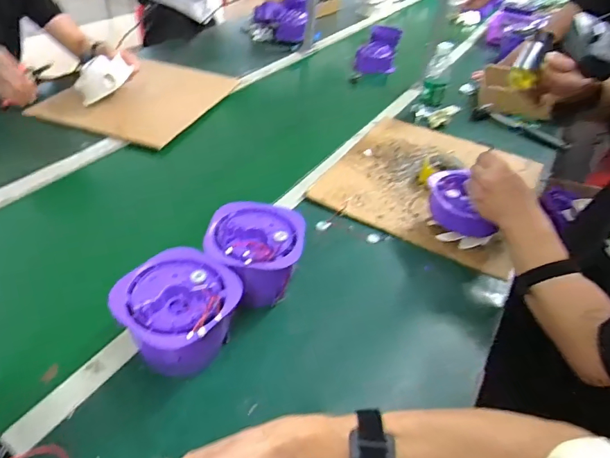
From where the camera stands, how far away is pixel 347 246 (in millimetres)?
767

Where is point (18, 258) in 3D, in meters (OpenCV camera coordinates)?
(-0.646, 0.066, 0.912)

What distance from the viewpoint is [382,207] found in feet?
2.79

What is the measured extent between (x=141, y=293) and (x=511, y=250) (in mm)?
555

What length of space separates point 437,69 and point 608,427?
920 mm

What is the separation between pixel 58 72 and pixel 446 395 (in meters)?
1.44

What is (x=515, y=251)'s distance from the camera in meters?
0.69

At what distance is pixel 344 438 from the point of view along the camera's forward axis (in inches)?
13.80

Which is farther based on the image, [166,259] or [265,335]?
[265,335]

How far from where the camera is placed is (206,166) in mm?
1064

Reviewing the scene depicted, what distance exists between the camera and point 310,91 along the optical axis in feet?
6.28

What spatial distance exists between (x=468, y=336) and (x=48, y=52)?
143.1 cm

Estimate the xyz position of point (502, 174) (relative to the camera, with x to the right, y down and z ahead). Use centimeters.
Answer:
(29.9, -8.3, 67.4)

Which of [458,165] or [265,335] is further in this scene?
[458,165]

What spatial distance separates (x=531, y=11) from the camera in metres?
2.36

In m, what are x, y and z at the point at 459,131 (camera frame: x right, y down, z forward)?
(0.486, -0.310, 1.397)

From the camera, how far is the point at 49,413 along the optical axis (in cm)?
47.4

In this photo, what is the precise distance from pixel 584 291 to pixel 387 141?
61.5cm

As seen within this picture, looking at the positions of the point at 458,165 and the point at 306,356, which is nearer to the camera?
the point at 306,356

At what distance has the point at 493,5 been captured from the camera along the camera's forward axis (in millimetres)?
2491

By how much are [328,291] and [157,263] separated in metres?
0.28

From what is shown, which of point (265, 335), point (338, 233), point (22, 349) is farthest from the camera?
point (22, 349)

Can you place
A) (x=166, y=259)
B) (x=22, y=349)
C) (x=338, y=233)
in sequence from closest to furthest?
(x=166, y=259) → (x=338, y=233) → (x=22, y=349)
